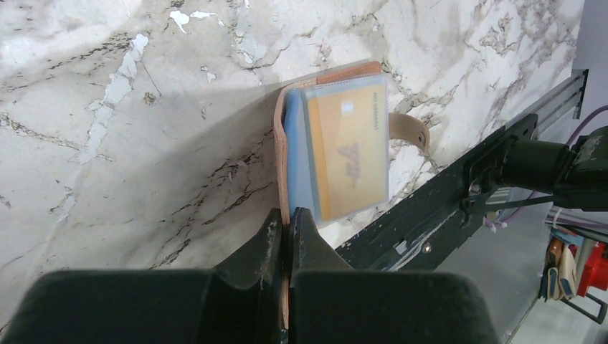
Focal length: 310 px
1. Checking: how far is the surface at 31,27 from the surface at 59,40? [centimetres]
0.8 centimetres
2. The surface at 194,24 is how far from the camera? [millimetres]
143 millimetres
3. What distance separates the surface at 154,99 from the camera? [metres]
0.140 metres
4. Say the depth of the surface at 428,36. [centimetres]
25.5 centimetres
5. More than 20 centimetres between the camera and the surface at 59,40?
No
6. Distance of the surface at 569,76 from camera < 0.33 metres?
No
